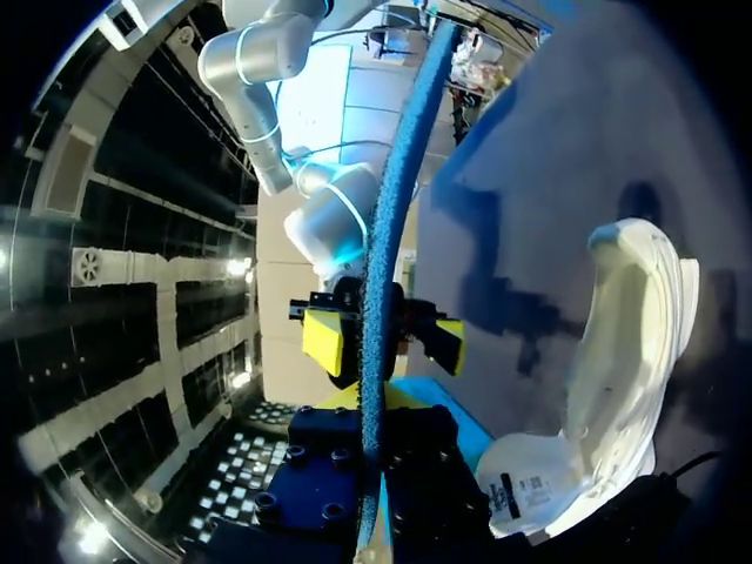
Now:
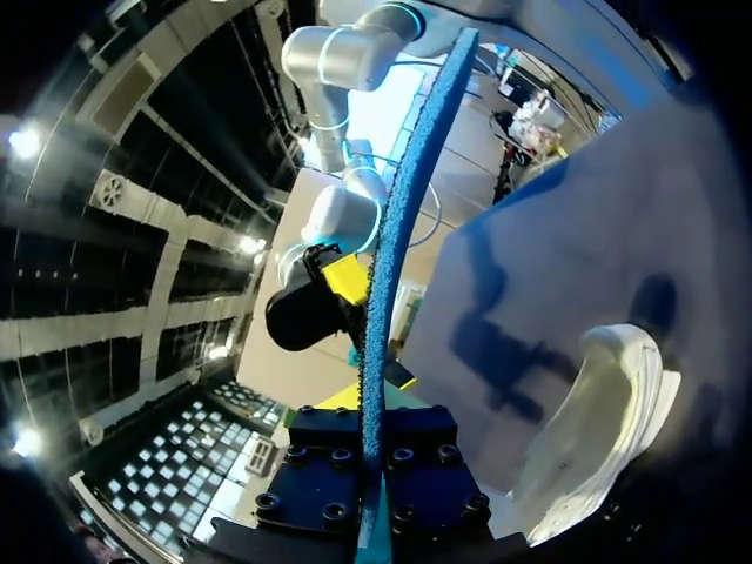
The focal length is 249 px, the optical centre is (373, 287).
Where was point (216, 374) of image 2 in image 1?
[246, 400]
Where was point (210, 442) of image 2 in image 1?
[262, 468]
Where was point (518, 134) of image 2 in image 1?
[461, 77]
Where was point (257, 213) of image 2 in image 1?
[234, 234]
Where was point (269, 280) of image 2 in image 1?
[265, 293]
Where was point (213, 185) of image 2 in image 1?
[183, 223]
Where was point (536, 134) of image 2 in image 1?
[478, 72]
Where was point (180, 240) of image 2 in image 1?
[169, 286]
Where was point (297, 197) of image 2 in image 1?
[265, 207]
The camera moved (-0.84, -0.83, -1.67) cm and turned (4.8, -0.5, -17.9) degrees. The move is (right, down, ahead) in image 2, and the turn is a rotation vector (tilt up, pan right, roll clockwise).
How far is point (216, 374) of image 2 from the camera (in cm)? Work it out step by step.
In image 1: (246, 400)
Lens distortion: too large to triangulate
Estimated depth ≈ 625.3 cm
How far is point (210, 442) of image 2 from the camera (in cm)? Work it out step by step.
In image 1: (262, 468)
Lens distortion: too large to triangulate
Estimated depth ≈ 464.8 cm
